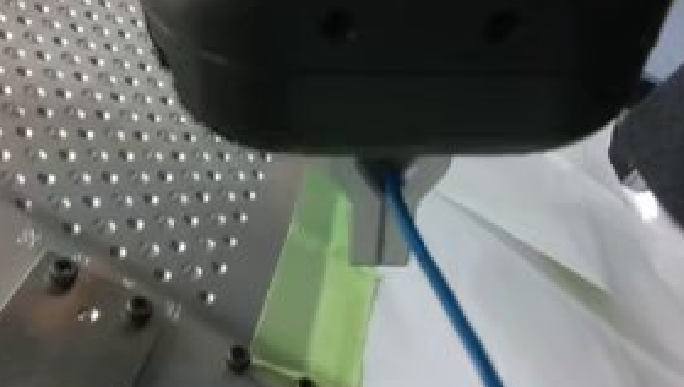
Find the distance between the spot at pixel <317, 368> and the camera. -> 308 mm
Which of these two is further from the camera: the spot at pixel <636, 361>, the spot at pixel <319, 243>? -> the spot at pixel <636, 361>
Find the depth of the spot at pixel <285, 287>. -> 335 mm
What's the camera depth reading for the spot at pixel <440, 378>? -> 349 mm
Now determine: the spot at pixel <79, 62> or the spot at pixel <587, 241>, which is farther from the camera? -> the spot at pixel <587, 241>
